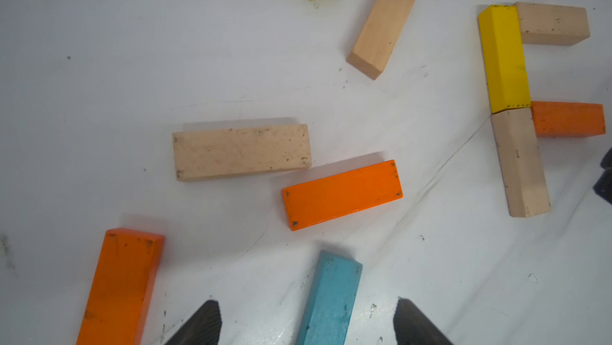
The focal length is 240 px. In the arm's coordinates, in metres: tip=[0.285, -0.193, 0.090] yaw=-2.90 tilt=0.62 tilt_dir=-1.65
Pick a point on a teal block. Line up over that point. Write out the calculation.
Teal block: at (322, 325)
Spot straight below the gripper: (285, 268)
Gap right in the image ≈ 0.024 m
Gap up in the image ≈ -0.033 m
Image right, in the arm's axes = (cos(yaw), sin(yaw)) = (cos(-2.90), sin(-2.90)) = (-0.971, -0.239)
Image up, in the arm's axes = (-sin(yaw), cos(yaw)) = (0.239, -0.971)
Move = gap right × image right + gap up × image up = 0.024 × (-0.971, -0.239) + (-0.033) × (0.239, -0.971) = (-0.031, 0.026) m
Goal = tip + move = (0.285, -0.193) + (-0.031, 0.026) = (0.254, -0.167) m
Length of the move = √((-0.031)² + 0.026²) = 0.040 m
Lined up already (within 0.02 m)? 0.040 ≥ 0.02, so no
